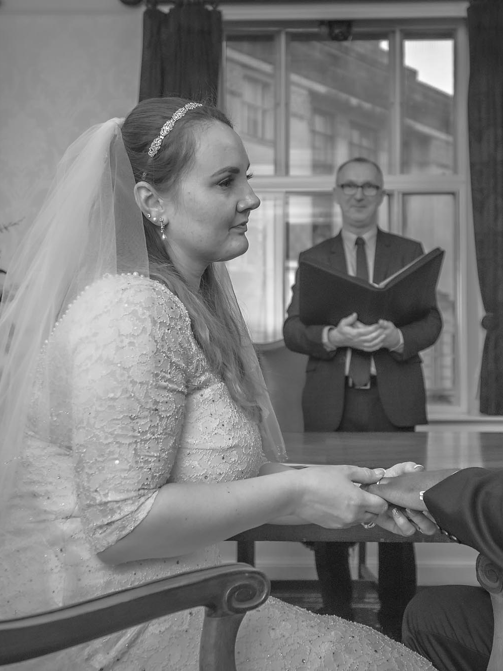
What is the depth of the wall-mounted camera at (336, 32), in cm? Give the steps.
Endpoints: (323, 24), (352, 24)
Physical size ≈ 20.0 cm
Size in the image = 352 - 323 = 29 px
Focal length ≈ 830 px
Distance = focal length · physical size / size in the image = 830 · 20.0 / 29 = 572.4 cm
